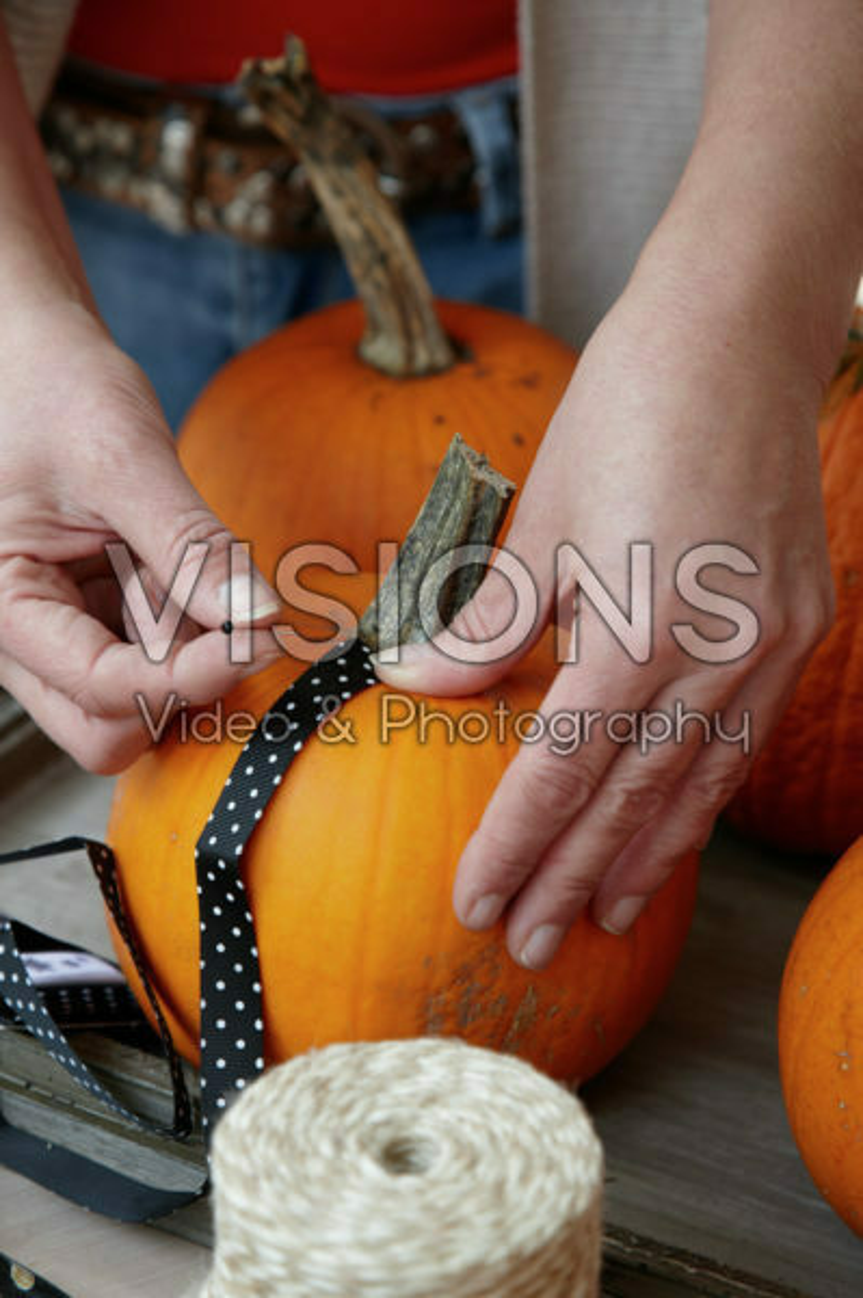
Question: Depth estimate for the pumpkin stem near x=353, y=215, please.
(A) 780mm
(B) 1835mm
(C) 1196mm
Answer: (A) 780mm

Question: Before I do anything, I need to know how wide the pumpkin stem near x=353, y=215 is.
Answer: 23mm

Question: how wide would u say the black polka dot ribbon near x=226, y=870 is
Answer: 12mm

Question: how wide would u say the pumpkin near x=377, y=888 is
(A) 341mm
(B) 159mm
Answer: (B) 159mm

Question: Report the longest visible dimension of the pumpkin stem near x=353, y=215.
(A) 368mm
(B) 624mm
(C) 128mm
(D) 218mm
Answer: (C) 128mm

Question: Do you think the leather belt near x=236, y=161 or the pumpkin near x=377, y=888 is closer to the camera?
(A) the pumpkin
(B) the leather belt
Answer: (A) the pumpkin

